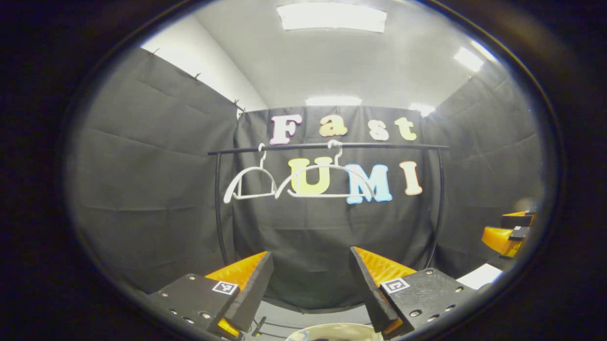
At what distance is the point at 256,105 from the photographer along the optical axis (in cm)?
245.7

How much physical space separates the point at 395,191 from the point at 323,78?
2.151 metres

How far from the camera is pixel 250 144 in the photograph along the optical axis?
139.5 centimetres

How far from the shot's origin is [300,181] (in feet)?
3.875

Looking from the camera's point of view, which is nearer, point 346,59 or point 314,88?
point 346,59

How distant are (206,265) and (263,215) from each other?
70.2cm

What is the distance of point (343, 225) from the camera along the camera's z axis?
38.11 inches

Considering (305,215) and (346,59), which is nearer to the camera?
(305,215)

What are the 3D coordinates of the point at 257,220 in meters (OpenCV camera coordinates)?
(-0.362, 0.445, 1.126)

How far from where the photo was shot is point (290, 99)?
275.1cm

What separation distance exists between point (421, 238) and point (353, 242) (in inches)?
23.05

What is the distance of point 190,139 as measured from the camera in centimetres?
90.7

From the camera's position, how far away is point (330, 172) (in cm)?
117.2

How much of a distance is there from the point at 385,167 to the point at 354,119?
567 millimetres

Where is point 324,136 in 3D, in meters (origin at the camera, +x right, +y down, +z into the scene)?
(0.177, -0.332, 1.296)

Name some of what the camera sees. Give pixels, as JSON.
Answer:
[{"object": "black garment rail", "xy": [330, 147]}]

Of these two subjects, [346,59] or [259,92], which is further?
[259,92]

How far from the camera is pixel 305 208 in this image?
107.8 centimetres
